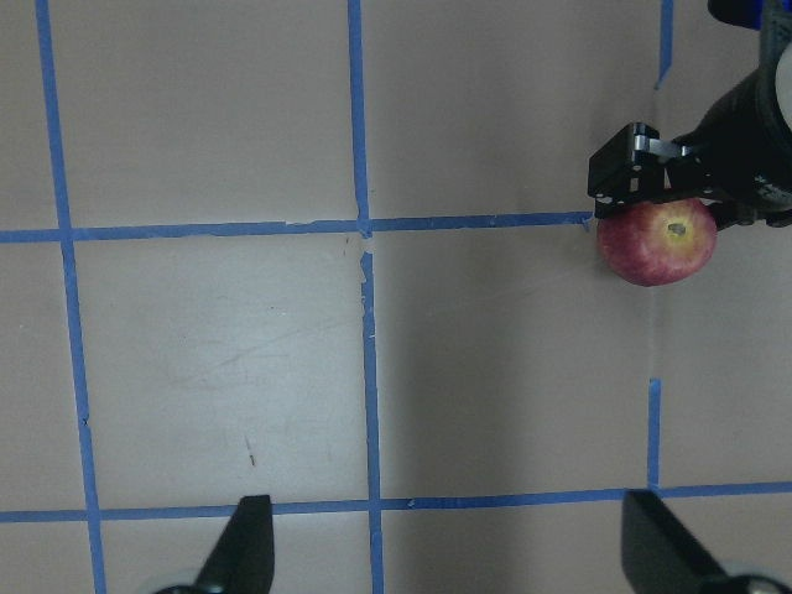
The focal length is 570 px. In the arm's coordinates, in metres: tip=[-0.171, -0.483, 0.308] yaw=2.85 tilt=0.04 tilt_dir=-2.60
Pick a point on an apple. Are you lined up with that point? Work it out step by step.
Apple: pixel (652, 244)
Going straight down, the gripper lands at: (407, 337)
Gap right in the picture: about 0.171 m
Gap up in the picture: about 0.072 m
Picture right, in the arm's axes = (cos(yaw), sin(yaw)) = (cos(2.85), sin(2.85)) = (-0.958, 0.287)
Picture up, in the arm's axes = (-sin(yaw), cos(yaw)) = (-0.287, -0.958)
Move = gap right * picture right + gap up * picture up = 0.171 * (-0.958, 0.287) + 0.072 * (-0.287, -0.958) = (-0.184, -0.020) m
New position = tip + move = (-0.171, -0.483) + (-0.184, -0.020) = (-0.355, -0.503) m
Distance to move = sqrt((-0.184)^2 + (-0.020)^2) = 0.185 m
Lined up (within 0.02 m)? 0.185 >= 0.02, so no
